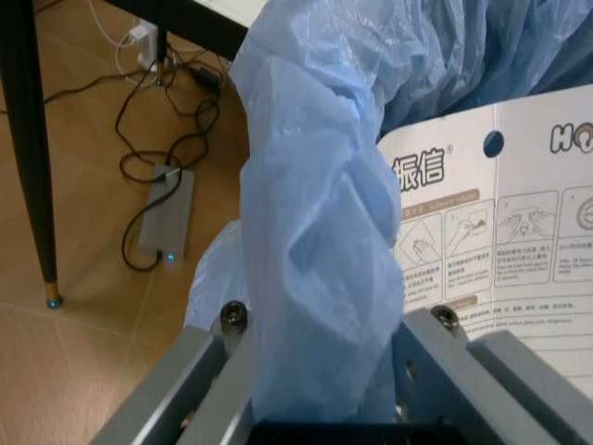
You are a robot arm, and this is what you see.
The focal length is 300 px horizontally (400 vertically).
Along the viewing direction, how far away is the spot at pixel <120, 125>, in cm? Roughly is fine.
111 cm

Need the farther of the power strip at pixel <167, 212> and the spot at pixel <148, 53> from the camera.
the spot at pixel <148, 53>

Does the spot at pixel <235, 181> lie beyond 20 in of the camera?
yes

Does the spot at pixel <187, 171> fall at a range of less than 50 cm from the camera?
no

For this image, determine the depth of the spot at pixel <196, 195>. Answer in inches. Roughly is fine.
43 in

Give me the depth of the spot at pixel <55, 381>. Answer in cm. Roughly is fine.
74 cm

